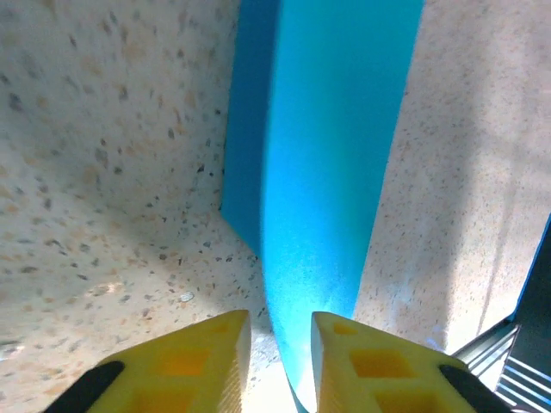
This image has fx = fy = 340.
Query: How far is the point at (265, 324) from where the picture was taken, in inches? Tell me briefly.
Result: The depth of the point at (265, 324) is 6.1 inches.
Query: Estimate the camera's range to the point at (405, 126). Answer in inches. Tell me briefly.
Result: The point at (405, 126) lies at roughly 7.1 inches from the camera.
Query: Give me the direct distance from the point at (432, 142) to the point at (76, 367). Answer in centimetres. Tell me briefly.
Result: The point at (76, 367) lies at a distance from the point at (432, 142) of about 21.0 centimetres.
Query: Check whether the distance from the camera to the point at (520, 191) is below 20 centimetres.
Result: no
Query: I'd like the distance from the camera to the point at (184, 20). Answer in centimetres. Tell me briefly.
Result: The point at (184, 20) appears at a camera distance of 9.5 centimetres.
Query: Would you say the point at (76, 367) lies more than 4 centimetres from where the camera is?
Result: yes
